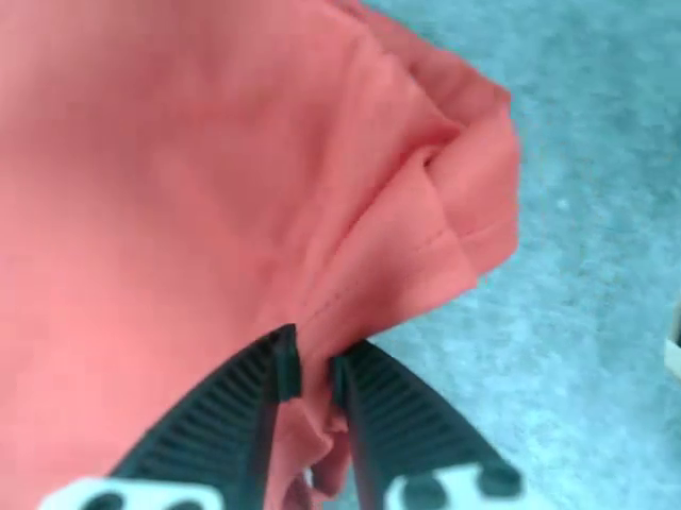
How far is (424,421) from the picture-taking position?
0.306 feet

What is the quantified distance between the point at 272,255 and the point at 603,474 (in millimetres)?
149

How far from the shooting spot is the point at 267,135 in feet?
0.485

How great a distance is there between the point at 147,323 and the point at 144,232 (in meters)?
0.033

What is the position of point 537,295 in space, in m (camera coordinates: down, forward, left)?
(0.014, 0.167, -0.069)

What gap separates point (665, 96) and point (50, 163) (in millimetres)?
195

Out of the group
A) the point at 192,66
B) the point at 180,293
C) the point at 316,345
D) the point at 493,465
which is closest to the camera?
the point at 493,465

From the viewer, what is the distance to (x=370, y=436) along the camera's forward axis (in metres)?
0.092

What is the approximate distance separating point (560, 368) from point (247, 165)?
13.0 cm

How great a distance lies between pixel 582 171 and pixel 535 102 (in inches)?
1.07

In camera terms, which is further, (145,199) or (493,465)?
(145,199)

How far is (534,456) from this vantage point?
0.182 metres

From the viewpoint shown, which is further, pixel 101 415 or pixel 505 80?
pixel 101 415

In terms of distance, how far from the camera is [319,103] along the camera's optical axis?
0.465 feet

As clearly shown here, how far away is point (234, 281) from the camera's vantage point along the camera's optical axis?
0.162 m

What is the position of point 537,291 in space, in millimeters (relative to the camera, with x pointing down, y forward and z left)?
(12, 166, -69)

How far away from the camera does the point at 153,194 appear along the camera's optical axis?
156 mm

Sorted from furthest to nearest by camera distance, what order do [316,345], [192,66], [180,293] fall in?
[180,293] → [192,66] → [316,345]

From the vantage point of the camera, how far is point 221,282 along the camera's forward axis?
0.163 metres

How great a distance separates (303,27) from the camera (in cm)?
13.7

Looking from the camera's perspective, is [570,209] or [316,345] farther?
[570,209]

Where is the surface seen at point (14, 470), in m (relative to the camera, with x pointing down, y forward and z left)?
(0.086, 0.191, 0.130)
